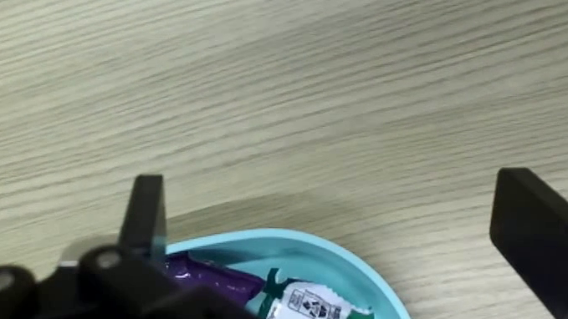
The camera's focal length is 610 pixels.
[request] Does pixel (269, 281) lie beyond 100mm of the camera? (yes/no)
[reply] Yes.
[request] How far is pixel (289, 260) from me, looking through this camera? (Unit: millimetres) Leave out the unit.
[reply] 292
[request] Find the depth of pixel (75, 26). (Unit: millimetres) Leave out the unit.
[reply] 304
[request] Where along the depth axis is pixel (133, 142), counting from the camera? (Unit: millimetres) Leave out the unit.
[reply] 303
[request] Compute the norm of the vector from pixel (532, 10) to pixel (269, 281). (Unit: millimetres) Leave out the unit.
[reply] 166
